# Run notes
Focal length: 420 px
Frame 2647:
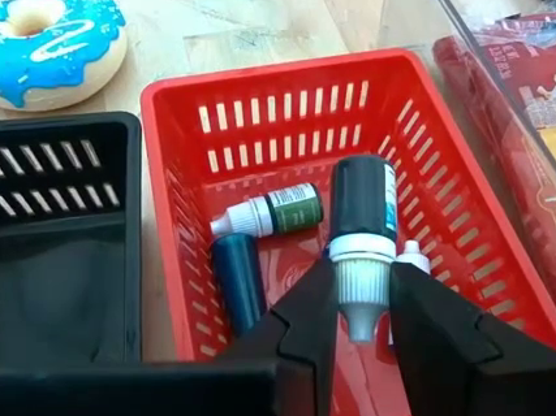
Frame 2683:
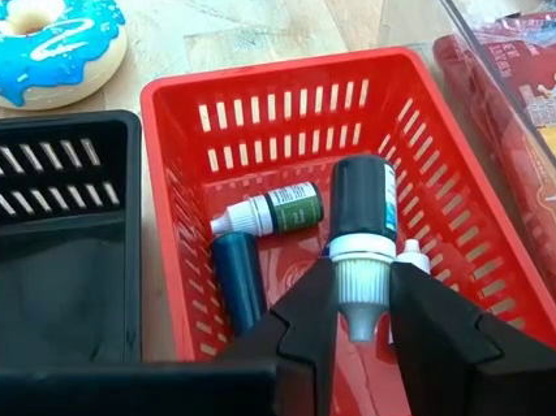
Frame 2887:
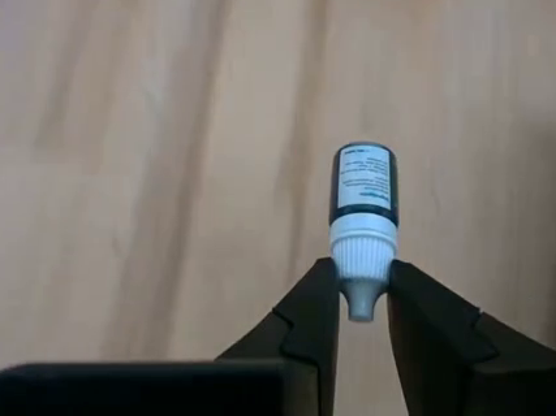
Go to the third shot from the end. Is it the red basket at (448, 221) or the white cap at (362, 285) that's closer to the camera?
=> the white cap
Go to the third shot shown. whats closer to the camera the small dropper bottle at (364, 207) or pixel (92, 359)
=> the small dropper bottle at (364, 207)
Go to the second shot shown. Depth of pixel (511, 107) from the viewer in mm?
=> approximately 175mm
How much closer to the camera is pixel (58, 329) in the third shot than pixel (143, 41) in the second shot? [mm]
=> 67mm
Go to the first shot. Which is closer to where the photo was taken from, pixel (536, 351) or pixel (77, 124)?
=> pixel (536, 351)
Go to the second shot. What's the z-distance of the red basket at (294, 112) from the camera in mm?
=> approximately 185mm
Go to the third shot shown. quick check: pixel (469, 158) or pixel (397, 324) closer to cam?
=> pixel (397, 324)
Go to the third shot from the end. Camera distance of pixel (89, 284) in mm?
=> approximately 183mm
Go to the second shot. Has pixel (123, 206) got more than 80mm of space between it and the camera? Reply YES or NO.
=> YES
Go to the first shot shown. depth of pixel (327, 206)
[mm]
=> approximately 202mm
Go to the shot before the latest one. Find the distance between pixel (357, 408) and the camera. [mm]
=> approximately 163mm
